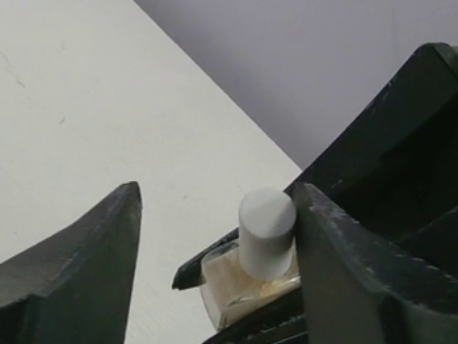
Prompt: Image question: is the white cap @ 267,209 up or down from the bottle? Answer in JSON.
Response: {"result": "up"}

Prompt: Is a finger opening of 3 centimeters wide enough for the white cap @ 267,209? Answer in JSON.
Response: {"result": true}

